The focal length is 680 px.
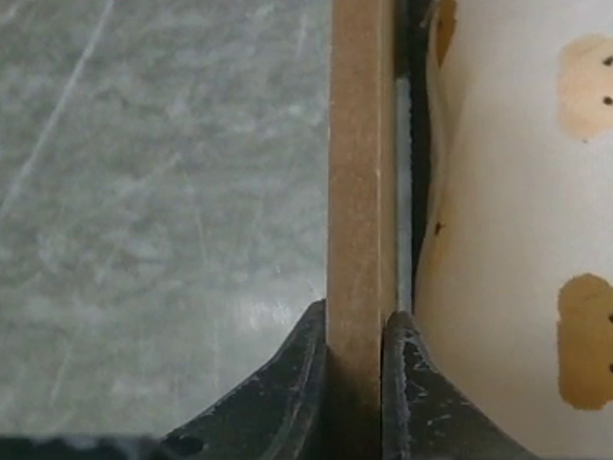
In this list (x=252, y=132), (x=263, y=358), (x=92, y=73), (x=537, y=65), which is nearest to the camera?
(x=537, y=65)

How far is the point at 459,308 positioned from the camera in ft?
0.677

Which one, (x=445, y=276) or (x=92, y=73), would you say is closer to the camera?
(x=445, y=276)

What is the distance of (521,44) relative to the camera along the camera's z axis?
224mm

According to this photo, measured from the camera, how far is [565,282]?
7.58 inches

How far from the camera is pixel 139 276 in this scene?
0.403 metres

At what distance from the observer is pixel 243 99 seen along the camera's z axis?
410 mm

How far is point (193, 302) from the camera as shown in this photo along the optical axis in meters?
0.393

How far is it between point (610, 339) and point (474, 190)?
0.063 meters

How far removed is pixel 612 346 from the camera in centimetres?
18.3

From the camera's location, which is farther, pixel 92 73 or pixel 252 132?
pixel 92 73

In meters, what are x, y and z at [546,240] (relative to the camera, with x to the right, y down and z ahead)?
(0.072, 0.003, 0.198)

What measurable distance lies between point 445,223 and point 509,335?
45 millimetres

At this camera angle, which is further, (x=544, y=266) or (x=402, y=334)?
(x=544, y=266)

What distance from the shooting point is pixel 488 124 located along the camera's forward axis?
219 millimetres

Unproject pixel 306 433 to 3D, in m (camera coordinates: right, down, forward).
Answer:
(0.000, 0.024, 0.082)

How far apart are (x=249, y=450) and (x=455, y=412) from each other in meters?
0.028

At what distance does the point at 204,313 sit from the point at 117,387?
0.064 meters

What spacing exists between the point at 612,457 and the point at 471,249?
73 millimetres

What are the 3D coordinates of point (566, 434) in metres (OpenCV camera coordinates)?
(0.073, 0.058, 0.182)

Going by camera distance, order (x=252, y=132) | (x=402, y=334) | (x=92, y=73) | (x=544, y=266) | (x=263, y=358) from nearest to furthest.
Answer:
(x=402, y=334)
(x=544, y=266)
(x=263, y=358)
(x=252, y=132)
(x=92, y=73)

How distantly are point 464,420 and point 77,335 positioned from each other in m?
0.355

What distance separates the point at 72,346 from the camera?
0.403 meters
